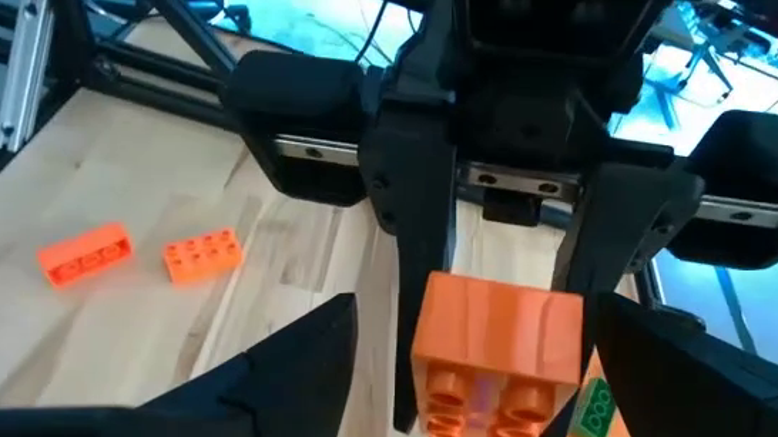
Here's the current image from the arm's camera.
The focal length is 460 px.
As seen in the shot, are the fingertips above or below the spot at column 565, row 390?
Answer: Above
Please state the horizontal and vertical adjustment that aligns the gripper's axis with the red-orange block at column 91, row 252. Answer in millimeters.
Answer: Left by 307 millimeters, down by 98 millimeters
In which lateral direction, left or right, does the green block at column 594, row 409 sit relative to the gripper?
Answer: Right
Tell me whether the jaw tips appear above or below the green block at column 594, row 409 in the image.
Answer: Above
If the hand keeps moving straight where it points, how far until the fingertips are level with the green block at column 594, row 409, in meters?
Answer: 0.284 meters
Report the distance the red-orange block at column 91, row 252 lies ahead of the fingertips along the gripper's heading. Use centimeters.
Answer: 26.1 centimeters
